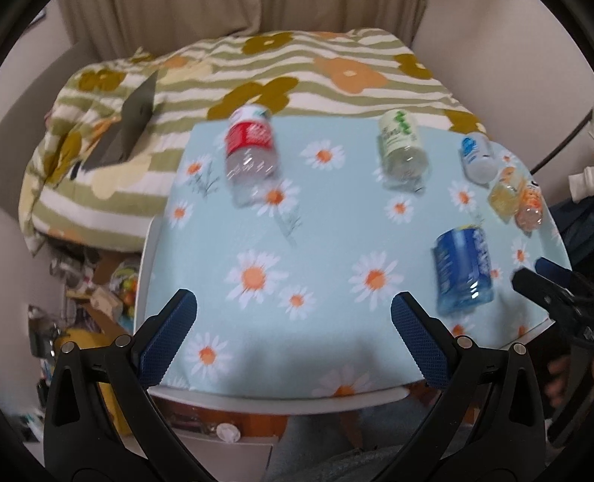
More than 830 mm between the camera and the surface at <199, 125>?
no
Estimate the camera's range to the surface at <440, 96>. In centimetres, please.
61.2 cm
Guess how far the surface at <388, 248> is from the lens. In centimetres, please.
25.7 cm
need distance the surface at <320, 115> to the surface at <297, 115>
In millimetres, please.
63 mm
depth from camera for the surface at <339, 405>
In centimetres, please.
17.1 cm
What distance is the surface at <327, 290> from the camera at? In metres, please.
0.239 m
